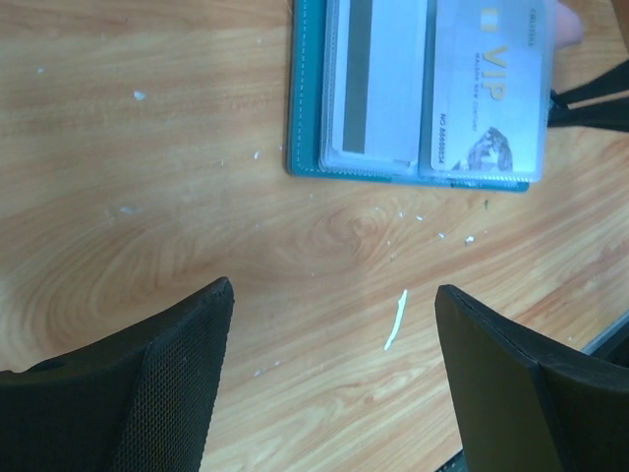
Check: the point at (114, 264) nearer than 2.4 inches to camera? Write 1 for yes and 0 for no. 0
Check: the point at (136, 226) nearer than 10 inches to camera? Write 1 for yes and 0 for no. 1
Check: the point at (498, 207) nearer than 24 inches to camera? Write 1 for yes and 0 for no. 1
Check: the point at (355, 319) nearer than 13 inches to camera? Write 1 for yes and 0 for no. 1
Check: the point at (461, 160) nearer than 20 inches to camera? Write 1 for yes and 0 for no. 1
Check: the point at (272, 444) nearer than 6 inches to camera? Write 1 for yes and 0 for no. 0
